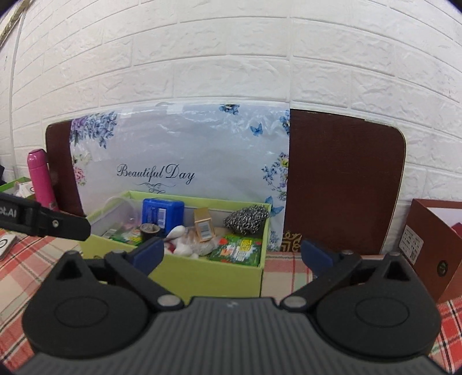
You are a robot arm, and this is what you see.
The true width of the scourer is four centimetres.
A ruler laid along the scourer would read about six centimetres.
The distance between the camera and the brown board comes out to thirty-two centimetres.
